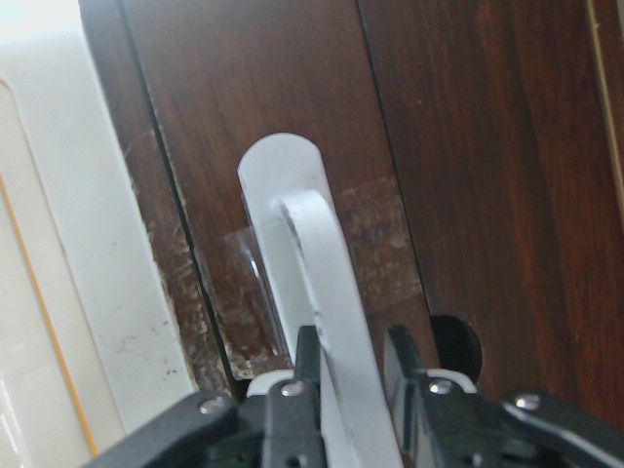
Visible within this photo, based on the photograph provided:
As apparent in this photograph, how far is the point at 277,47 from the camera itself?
0.525 feet

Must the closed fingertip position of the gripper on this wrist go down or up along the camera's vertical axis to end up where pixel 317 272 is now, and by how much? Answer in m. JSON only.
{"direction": "up", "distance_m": 0.026}

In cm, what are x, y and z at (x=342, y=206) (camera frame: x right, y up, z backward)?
(0.8, 1.0, -16.9)

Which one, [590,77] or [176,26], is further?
[590,77]

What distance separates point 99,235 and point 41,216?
0.063 feet

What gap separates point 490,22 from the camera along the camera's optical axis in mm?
178

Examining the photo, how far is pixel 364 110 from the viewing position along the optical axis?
0.17m

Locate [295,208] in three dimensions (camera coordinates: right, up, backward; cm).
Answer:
(-0.8, 0.7, -14.2)

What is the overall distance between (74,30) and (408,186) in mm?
128

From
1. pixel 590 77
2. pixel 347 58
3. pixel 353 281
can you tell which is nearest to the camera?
pixel 353 281

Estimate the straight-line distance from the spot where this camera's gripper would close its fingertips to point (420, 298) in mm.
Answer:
36

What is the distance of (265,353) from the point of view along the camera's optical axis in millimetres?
166

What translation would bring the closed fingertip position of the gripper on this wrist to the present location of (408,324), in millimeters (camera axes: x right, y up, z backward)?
(23, 3, -19)

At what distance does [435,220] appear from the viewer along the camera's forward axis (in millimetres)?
179

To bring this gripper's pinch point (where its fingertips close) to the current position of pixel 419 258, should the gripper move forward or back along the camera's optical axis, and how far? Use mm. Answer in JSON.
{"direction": "forward", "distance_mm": 20}

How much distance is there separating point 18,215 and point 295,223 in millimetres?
94

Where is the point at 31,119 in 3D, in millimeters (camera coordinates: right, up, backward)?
(-96, 37, -151)

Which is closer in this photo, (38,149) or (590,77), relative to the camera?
(38,149)

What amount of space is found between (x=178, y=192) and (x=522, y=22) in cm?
14.8

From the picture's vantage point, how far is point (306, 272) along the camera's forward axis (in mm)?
139

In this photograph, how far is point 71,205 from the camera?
6.10 inches

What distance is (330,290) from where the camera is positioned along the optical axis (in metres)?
0.14

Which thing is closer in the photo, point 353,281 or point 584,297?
point 353,281

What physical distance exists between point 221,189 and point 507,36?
0.416 ft

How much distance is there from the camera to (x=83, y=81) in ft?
0.50

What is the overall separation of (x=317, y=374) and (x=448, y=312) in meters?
0.08

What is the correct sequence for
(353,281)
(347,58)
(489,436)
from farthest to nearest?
(347,58), (353,281), (489,436)
